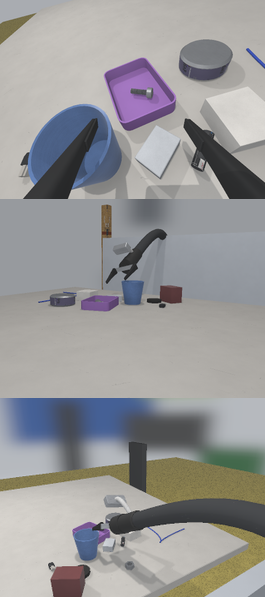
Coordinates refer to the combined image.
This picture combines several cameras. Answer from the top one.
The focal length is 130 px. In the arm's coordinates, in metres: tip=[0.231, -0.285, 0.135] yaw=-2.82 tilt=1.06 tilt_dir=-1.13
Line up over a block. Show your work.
Block: at (158, 150)
Going straight down, the gripper lands at: (147, 141)
Gap right in the image ≈ 0.012 m
Gap up in the image ≈ -0.012 m
Image right, in the arm's axes = (cos(yaw), sin(yaw)) = (cos(-2.82), sin(-2.82)) = (-0.949, -0.316)
Image up, in the arm's axes = (-sin(yaw), cos(yaw)) = (0.316, -0.949)
Move = gap right × image right + gap up × image up = 0.012 × (-0.949, -0.316) + (-0.012) × (0.316, -0.949) = (-0.015, 0.008) m
New position = tip + move = (0.231, -0.285) + (-0.015, 0.008) = (0.216, -0.277) m
Length of the move = √((-0.015)² + 0.008²) = 0.017 m
Lined up already (within 0.02 m)? 0.017 < 0.02, so yes
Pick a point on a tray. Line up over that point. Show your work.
Tray: at (135, 102)
Going straight down, the gripper lands at: (147, 141)
Gap right in the image ≈ -0.017 m
Gap up in the image ≈ 0.078 m
Image right, in the arm's axes = (cos(yaw), sin(yaw)) = (cos(-2.82), sin(-2.82)) = (-0.949, -0.316)
Image up, in the arm's axes = (-sin(yaw), cos(yaw)) = (0.316, -0.949)
Move = gap right × image right + gap up × image up = -0.017 × (-0.949, -0.316) + 0.078 × (0.316, -0.949) = (0.041, -0.069) m
New position = tip + move = (0.231, -0.285) + (0.041, -0.069) = (0.272, -0.354) m
Length of the move = √(0.041² + (-0.069)²) = 0.080 m
Lined up already (within 0.02 m)? 0.080 ≥ 0.02, so no
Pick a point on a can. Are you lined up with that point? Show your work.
Can: at (205, 59)
Going straight down, the gripper lands at: (147, 141)
Gap right in the image ≈ 0.110 m
Gap up in the image ≈ 0.127 m
Image right, in the arm's axes = (cos(yaw), sin(yaw)) = (cos(-2.82), sin(-2.82)) = (-0.949, -0.316)
Image up, in the arm's axes = (-sin(yaw), cos(yaw)) = (0.316, -0.949)
Move = gap right × image right + gap up × image up = 0.110 × (-0.949, -0.316) + 0.127 × (0.316, -0.949) = (-0.064, -0.155) m
New position = tip + move = (0.231, -0.285) + (-0.064, -0.155) = (0.167, -0.440) m
Length of the move = √((-0.064)² + (-0.155)²) = 0.168 m
Lined up (within 0.02 m)? 0.168 ≥ 0.02, so no
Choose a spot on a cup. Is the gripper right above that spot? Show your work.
Cup: at (65, 134)
Going straight down, the gripper lands at: (147, 141)
Gap right in the image ≈ -0.098 m
Gap up in the image ≈ 0.005 m
Image right, in the arm's axes = (cos(yaw), sin(yaw)) = (cos(-2.82), sin(-2.82)) = (-0.949, -0.316)
Image up, in the arm's axes = (-sin(yaw), cos(yaw)) = (0.316, -0.949)
Move = gap right × image right + gap up × image up = -0.098 × (-0.949, -0.316) + 0.005 × (0.316, -0.949) = (0.095, 0.026) m
New position = tip + move = (0.231, -0.285) + (0.095, 0.026) = (0.326, -0.259) m
Length of the move = √(0.095² + 0.026²) = 0.098 m
Lined up (within 0.02 m)? 0.098 ≥ 0.02, so no
